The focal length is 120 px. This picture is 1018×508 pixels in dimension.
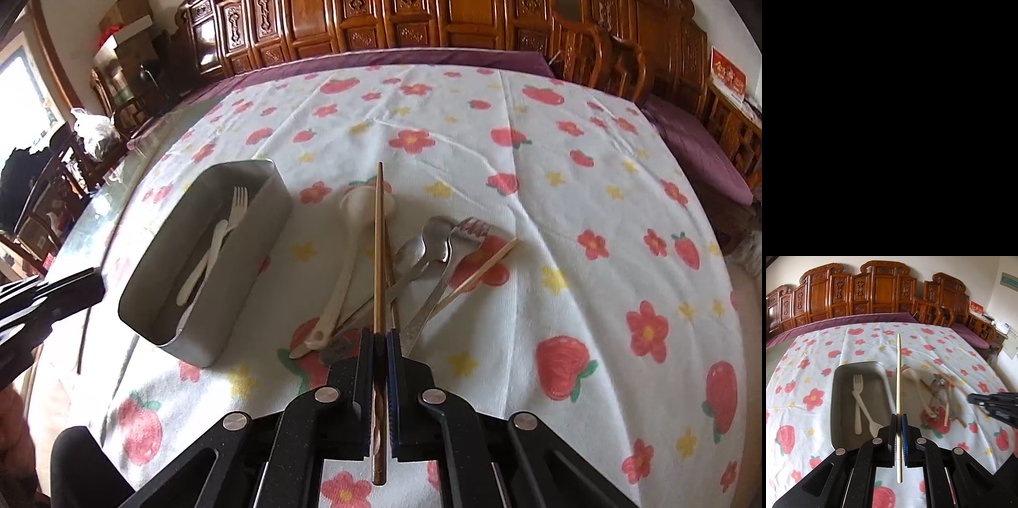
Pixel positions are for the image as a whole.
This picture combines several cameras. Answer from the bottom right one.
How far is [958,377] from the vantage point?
0.366m

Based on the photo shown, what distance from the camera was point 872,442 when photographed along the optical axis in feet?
0.248

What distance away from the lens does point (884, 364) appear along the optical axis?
0.372 m

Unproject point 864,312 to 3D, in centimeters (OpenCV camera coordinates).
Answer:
(-29.6, -73.2, 107.7)

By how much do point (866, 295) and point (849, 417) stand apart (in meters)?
1.220

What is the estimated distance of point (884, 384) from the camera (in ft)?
1.007

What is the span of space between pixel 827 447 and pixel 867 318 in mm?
1045

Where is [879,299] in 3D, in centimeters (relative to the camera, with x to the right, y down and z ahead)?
(-14.9, -86.0, 102.2)

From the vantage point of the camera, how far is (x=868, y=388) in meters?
0.300

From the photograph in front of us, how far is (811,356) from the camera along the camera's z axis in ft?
1.259

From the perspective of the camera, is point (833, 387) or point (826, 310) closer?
point (833, 387)

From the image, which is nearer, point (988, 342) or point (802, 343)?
point (802, 343)

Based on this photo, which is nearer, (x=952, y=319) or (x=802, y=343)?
(x=802, y=343)

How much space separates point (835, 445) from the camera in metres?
0.159

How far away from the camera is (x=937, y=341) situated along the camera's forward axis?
52.7 cm

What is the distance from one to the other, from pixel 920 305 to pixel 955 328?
0.429 m

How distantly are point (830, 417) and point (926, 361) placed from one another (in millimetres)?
341
